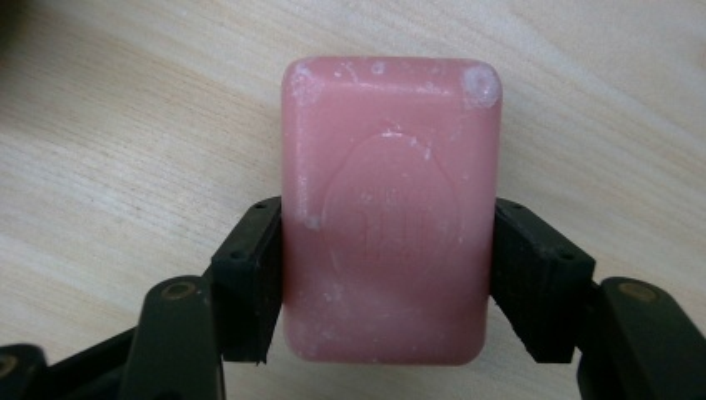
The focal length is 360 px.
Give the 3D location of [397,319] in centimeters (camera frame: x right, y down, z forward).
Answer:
(1.0, 2.6, 8.0)

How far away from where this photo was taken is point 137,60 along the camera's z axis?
11.0cm

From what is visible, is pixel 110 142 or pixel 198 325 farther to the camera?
pixel 110 142

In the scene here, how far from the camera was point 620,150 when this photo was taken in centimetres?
11.0

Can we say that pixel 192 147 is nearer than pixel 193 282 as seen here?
No

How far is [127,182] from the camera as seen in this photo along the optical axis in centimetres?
11.6

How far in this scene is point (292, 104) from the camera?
74mm

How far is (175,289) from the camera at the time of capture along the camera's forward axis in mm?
68

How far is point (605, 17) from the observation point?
0.343 ft

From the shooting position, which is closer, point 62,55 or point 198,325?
point 198,325

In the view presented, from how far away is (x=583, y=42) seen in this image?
0.11 meters

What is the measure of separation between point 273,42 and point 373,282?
0.08m

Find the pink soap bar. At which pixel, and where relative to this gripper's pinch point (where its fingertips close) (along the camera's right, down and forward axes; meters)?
(392,207), offset (-0.001, -0.005, -0.037)

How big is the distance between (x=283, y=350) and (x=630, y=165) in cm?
12.6

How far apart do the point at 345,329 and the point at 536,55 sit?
95mm

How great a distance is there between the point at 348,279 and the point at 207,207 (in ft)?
0.20

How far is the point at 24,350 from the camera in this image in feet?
0.18

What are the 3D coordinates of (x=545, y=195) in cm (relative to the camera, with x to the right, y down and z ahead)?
(6.0, -0.1, 11.3)
